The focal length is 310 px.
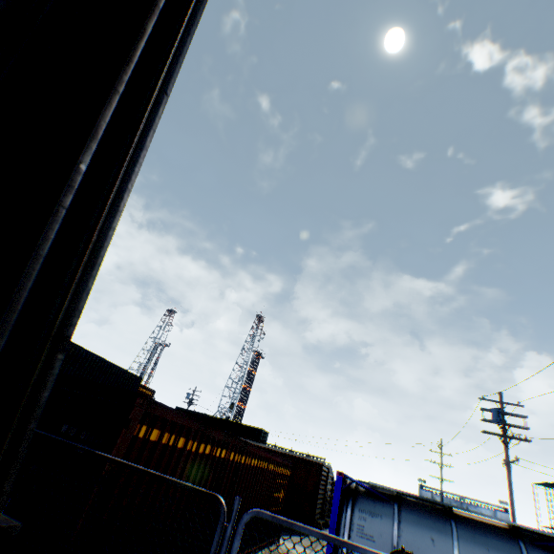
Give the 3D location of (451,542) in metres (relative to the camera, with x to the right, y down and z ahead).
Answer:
(4.76, 7.26, 8.05)

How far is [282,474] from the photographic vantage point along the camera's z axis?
1236cm

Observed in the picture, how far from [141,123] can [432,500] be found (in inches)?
450

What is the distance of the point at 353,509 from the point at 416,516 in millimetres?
1792

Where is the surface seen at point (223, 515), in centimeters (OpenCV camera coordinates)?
(-58, 255, 319)

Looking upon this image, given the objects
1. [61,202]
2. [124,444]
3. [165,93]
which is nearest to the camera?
[61,202]

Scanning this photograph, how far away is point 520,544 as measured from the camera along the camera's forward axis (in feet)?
25.7

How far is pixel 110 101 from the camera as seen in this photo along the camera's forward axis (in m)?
2.13

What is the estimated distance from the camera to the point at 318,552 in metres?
12.8

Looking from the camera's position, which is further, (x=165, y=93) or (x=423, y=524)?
(x=423, y=524)

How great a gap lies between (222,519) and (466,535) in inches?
350

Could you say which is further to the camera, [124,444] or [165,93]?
[124,444]

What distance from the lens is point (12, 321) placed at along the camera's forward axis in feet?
5.42

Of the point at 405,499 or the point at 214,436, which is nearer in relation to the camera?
the point at 214,436

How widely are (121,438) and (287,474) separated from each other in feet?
36.6

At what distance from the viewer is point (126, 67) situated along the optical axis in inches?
87.9

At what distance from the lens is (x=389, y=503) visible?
9002 millimetres

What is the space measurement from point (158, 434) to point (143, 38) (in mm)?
5326

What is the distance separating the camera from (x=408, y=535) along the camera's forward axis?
8.31 m

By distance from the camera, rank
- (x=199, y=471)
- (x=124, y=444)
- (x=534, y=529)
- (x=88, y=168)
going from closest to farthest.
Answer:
(x=88, y=168) < (x=124, y=444) < (x=199, y=471) < (x=534, y=529)

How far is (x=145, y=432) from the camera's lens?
15.8ft

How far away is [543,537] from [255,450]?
8314 mm

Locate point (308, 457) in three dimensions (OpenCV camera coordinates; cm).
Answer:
(202, 1180, 1954)
